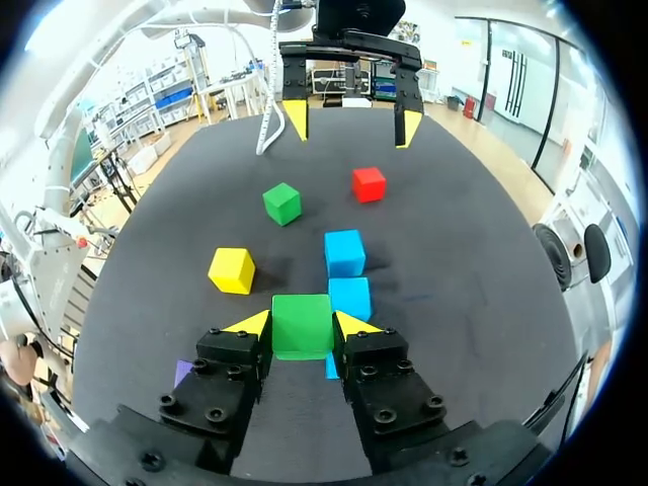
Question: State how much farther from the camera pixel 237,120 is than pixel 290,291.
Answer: 0.315m

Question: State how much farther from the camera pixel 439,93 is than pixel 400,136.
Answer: 3.048m

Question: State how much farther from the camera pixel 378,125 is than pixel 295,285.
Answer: 0.225m

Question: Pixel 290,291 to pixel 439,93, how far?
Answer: 5.183m

